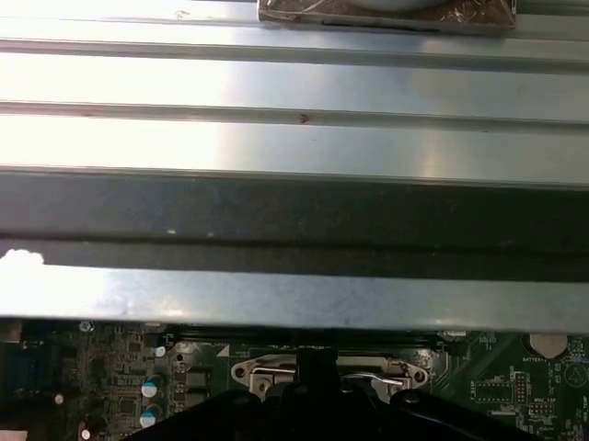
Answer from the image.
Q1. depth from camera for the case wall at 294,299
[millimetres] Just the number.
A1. 46

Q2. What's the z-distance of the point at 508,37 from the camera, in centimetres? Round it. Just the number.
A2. 23

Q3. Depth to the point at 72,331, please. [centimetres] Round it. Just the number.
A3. 19

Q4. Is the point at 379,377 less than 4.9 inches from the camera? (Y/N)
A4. N.

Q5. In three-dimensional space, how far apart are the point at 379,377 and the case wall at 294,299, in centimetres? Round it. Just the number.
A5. 16

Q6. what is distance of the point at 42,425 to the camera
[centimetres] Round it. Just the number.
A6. 17

